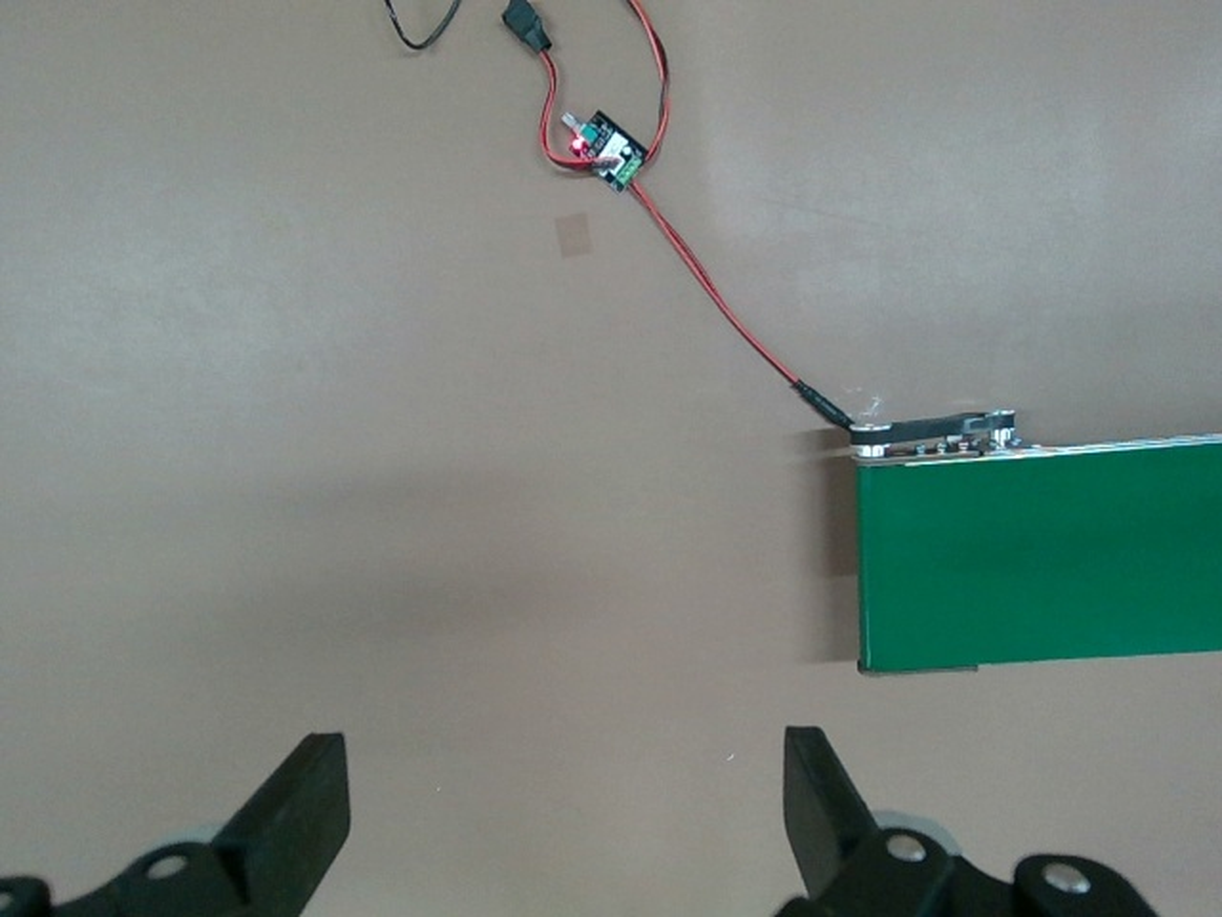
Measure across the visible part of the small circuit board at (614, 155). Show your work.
Actual size ≈ 5.2 cm
Opposite edges: (580, 126), (635, 173)
Size in the image = √((635 − 580)² + (173 − 126)²) = 72 px
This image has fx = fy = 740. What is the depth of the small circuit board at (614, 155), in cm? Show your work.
Depth = focal length × actual size ÷ size in the image = 740 × 5.2 ÷ 72 = 53.4 cm
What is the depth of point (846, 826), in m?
0.114
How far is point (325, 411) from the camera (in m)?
0.580
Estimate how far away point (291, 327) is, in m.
0.570
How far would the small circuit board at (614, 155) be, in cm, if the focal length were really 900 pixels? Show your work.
Depth = focal length × actual size ÷ size in the image = 900 × 5.2 ÷ 72 = 65.0 cm
